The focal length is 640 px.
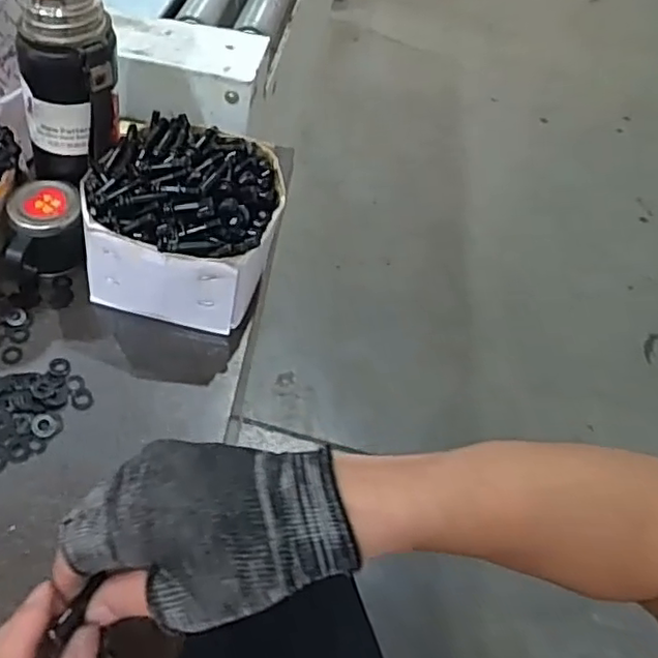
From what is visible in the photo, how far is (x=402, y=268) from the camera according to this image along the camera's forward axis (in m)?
1.537

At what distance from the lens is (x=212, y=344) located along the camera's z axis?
490 mm

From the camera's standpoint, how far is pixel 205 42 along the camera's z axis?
2.119 feet

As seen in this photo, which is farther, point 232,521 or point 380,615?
point 380,615

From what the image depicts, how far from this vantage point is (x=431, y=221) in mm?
1621

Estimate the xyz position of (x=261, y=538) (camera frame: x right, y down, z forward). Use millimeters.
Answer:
(-34, 88, 298)

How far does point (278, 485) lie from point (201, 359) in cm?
18.7

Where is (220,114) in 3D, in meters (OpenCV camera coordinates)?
(-0.115, -0.228, 0.643)

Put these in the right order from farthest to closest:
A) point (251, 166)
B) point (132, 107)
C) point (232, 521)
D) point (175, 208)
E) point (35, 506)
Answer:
point (132, 107) > point (251, 166) > point (175, 208) > point (35, 506) > point (232, 521)

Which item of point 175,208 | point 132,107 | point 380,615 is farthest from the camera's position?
point 380,615

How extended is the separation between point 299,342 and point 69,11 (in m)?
0.916

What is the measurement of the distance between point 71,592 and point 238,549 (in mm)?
98

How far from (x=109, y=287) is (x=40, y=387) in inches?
3.71

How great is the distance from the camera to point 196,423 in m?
0.449

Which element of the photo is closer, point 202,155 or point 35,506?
point 35,506

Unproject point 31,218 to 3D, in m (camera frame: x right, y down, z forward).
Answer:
(-0.233, -0.085, 0.458)

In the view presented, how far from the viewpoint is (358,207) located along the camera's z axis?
68.38 inches

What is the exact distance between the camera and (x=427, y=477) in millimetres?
341

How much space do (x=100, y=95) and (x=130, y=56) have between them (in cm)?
20.2

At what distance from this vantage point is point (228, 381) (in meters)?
0.476

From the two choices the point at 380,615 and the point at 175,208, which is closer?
the point at 175,208

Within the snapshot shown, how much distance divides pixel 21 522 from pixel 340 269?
3.777 ft

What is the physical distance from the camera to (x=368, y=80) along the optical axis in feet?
6.499
